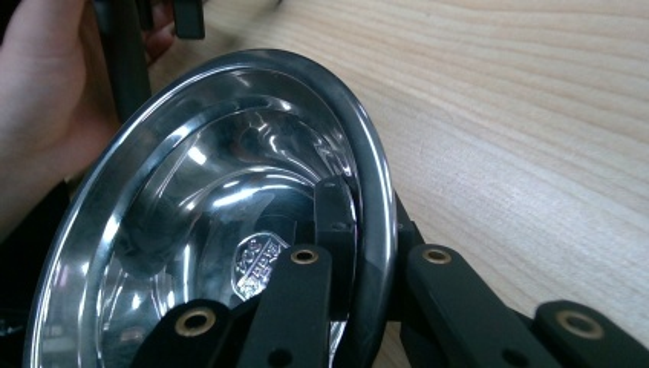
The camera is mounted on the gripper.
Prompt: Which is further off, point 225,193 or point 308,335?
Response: Point 225,193.

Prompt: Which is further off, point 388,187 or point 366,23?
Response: Point 366,23.

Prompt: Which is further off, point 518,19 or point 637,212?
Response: Point 518,19.

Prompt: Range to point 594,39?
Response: 0.117 meters.

